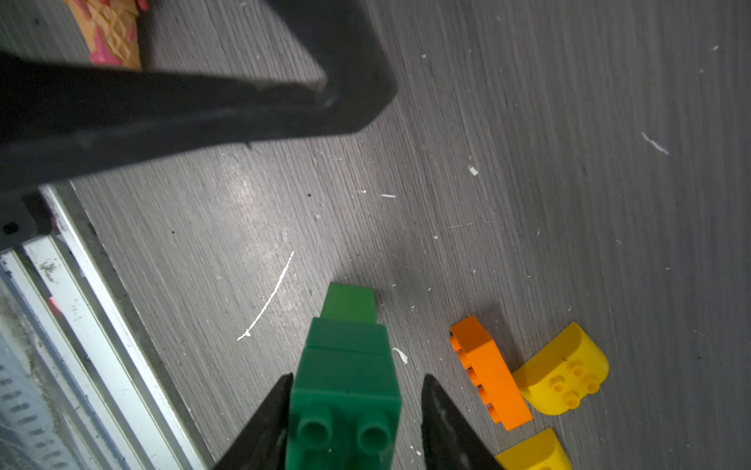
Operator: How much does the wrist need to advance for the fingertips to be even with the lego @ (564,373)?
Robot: approx. 60 mm
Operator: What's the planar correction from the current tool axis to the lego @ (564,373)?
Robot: 136 mm right / 69 mm down
